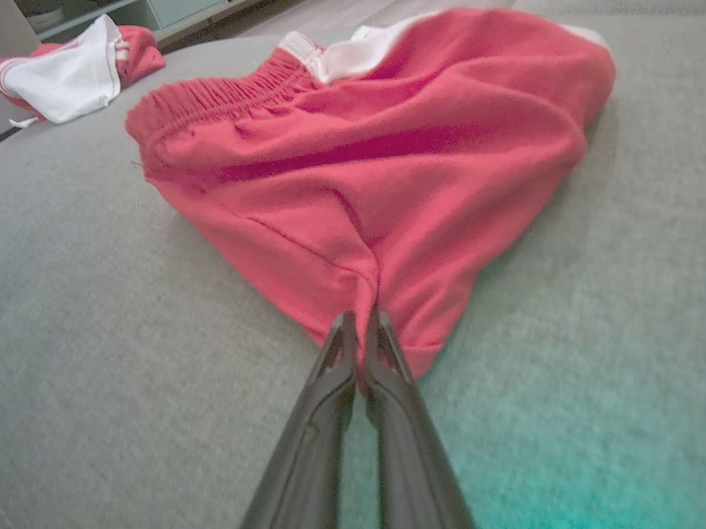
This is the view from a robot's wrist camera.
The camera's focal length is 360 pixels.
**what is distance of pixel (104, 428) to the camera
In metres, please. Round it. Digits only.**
0.12

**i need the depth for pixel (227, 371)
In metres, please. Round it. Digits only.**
0.12

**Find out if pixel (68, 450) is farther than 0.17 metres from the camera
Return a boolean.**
False

